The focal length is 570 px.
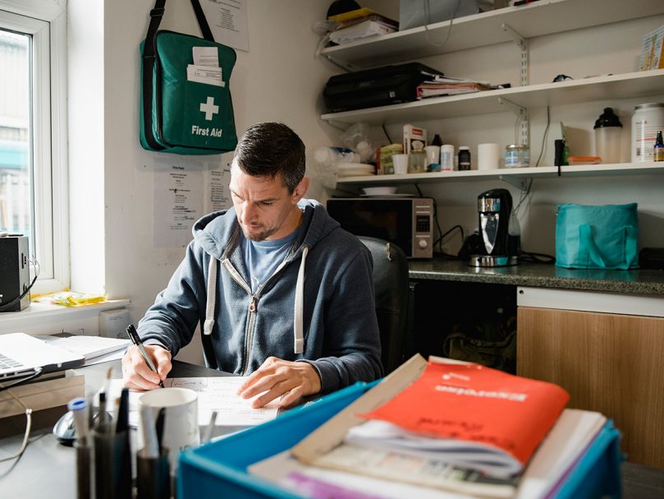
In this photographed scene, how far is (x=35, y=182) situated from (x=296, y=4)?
151 cm

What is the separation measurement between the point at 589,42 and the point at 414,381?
239 centimetres

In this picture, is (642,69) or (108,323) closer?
(108,323)

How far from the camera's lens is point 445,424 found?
21.7 inches

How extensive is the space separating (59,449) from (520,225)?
236 centimetres

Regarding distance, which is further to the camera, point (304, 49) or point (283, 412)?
point (304, 49)

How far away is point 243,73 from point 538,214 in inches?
59.1

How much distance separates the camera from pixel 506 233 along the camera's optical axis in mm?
2376

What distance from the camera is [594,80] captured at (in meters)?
2.22

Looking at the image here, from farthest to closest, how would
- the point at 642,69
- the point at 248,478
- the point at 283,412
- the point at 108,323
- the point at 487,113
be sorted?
the point at 487,113 > the point at 642,69 > the point at 108,323 > the point at 283,412 > the point at 248,478

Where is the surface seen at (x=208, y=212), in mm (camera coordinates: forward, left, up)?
(2329, 509, 152)

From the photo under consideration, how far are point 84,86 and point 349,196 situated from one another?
1490 millimetres

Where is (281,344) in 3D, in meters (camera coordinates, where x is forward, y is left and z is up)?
(1.44, 0.13, -0.24)

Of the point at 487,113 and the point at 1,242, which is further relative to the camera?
the point at 487,113

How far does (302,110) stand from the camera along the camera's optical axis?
284 cm

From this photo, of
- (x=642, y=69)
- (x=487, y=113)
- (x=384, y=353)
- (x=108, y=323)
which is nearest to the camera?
(x=384, y=353)

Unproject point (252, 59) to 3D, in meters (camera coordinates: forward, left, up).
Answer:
(2.52, 0.36, 0.85)

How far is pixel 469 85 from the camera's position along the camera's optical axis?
8.37ft

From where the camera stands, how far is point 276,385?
1.02m

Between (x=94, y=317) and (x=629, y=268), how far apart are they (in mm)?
2008

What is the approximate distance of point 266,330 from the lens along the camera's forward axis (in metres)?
1.46

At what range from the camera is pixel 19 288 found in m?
1.70

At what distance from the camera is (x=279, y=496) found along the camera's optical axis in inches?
17.8
